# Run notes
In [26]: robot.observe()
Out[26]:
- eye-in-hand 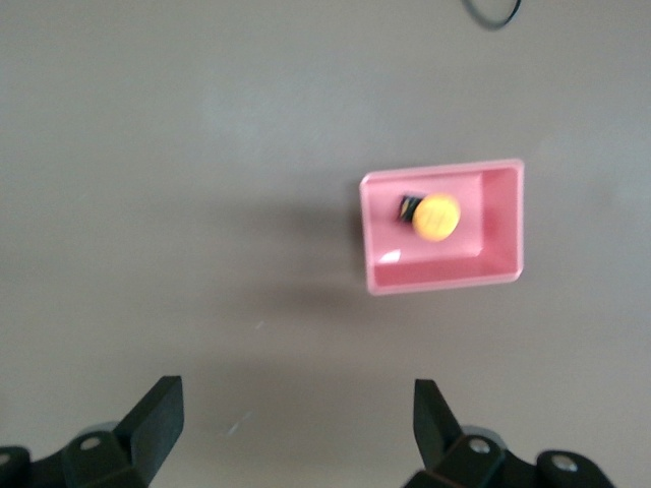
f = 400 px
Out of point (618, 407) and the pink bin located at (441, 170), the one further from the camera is point (618, 407).
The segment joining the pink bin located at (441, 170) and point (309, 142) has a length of 0.136 metres.
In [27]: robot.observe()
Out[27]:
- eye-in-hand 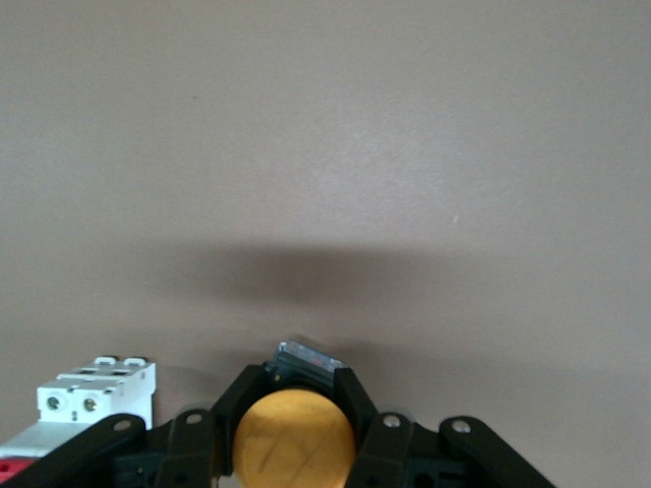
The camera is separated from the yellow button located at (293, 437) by 0.117 metres.
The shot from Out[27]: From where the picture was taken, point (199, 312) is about 0.218 metres away.
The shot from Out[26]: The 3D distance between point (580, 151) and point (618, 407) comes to 0.317 metres.
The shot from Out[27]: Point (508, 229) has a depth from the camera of 0.206 metres.
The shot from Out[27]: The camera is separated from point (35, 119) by 0.216 metres.
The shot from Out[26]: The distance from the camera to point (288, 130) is 0.400 metres.
